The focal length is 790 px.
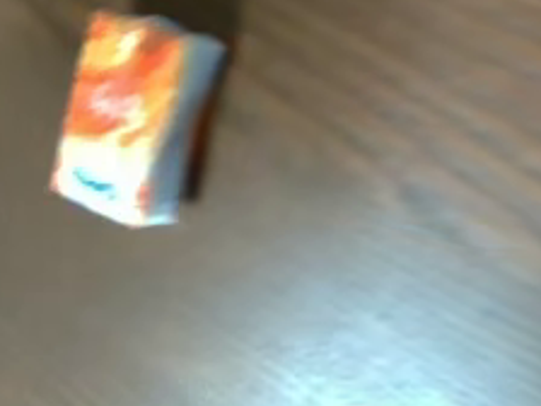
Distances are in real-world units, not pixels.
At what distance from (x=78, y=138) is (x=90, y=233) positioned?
0.188 ft

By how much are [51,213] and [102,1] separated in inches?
3.80

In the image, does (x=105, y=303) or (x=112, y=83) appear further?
(x=105, y=303)

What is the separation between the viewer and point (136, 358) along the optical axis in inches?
13.50

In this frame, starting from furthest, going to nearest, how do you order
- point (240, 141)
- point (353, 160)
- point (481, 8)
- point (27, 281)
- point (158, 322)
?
1. point (27, 281)
2. point (158, 322)
3. point (240, 141)
4. point (353, 160)
5. point (481, 8)

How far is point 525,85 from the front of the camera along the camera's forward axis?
0.846 ft

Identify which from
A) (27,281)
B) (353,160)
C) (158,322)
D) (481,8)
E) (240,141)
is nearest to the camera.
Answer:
(481,8)

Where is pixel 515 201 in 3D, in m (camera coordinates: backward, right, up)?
(-0.263, 0.084, 0.000)

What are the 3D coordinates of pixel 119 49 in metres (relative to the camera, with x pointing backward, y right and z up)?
(-0.301, -0.056, 0.058)

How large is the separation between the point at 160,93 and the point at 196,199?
0.05m

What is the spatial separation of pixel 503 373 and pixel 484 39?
11.6cm

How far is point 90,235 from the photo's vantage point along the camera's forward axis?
0.35 metres

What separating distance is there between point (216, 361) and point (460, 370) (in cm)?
10.2

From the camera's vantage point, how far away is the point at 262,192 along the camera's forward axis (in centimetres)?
30.8

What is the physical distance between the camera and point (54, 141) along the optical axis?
354mm

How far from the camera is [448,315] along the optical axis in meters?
0.28

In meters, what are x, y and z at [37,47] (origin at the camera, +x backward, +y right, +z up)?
(-0.355, -0.103, 0.069)

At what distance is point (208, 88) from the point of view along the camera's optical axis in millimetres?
314

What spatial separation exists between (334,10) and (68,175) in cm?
12.0

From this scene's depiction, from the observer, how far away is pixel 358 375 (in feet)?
0.97

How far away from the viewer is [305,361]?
305 millimetres

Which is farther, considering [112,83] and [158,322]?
[158,322]

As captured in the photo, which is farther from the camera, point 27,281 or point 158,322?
point 27,281
